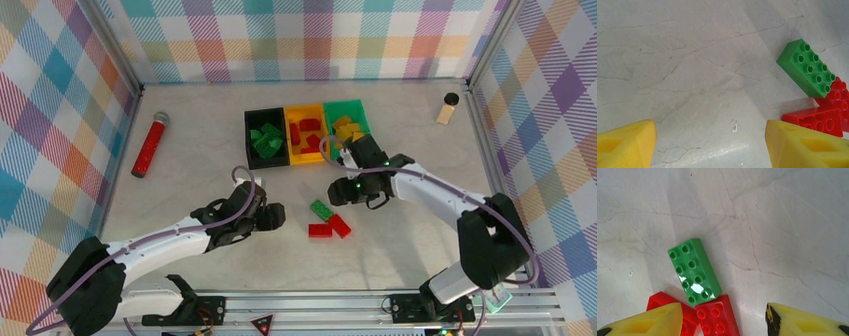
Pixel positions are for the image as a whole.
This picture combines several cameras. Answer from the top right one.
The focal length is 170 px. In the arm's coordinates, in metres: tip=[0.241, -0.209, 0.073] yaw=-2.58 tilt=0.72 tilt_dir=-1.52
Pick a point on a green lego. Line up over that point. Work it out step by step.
Green lego: pixel (808, 73)
Going straight down, the gripper lands at: (684, 116)
Gap right in the picture ≈ 0.123 m
Gap up in the picture ≈ 0.040 m
Picture right, in the arm's axes = (cos(yaw), sin(yaw)) = (cos(-2.58), sin(-2.58)) = (-0.846, -0.533)
Picture up, in the arm's axes = (-sin(yaw), cos(yaw)) = (0.533, -0.846)
Move = gap right × picture right + gap up × picture up = 0.123 × (-0.846, -0.533) + 0.040 × (0.533, -0.846) = (-0.083, -0.099) m
Goal = tip + move = (0.241, -0.209) + (-0.083, -0.099) = (0.158, -0.308) m
Distance to move = √((-0.083)² + (-0.099)²) = 0.129 m
Lined up before the move (within 0.02 m)? 0.129 ≥ 0.02, so no
